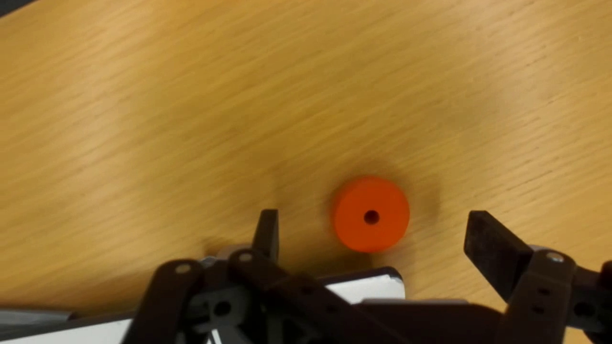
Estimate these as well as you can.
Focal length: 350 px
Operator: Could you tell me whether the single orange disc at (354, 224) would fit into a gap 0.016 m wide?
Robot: No.
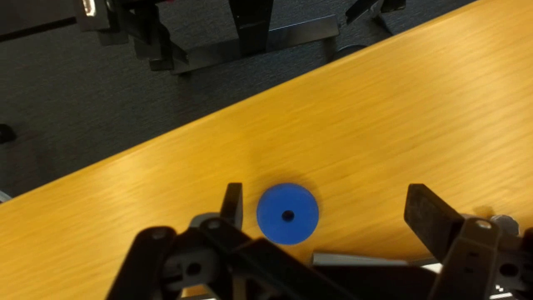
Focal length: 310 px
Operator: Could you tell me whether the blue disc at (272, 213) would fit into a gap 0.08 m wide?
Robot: Yes.
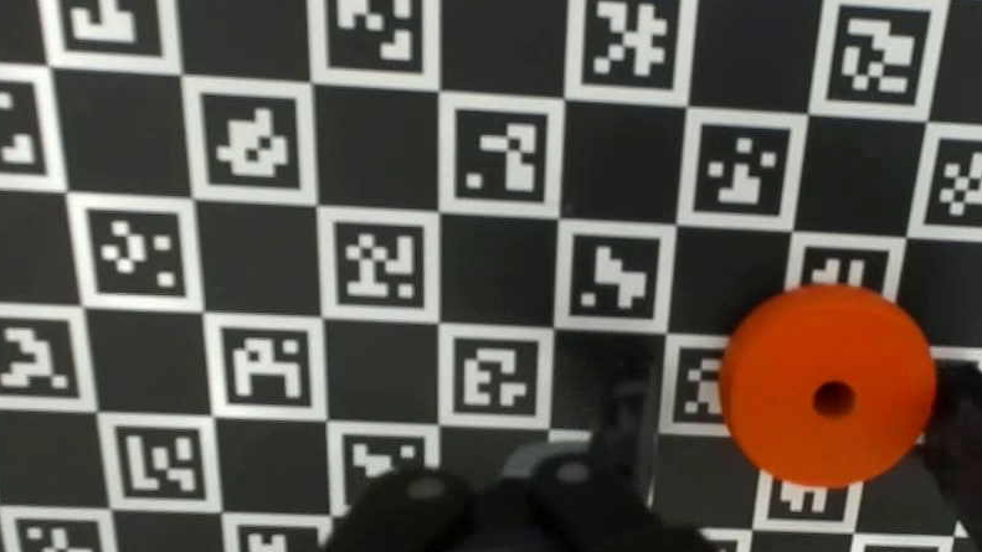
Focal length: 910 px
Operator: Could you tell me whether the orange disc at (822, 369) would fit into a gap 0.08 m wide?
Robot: Yes.
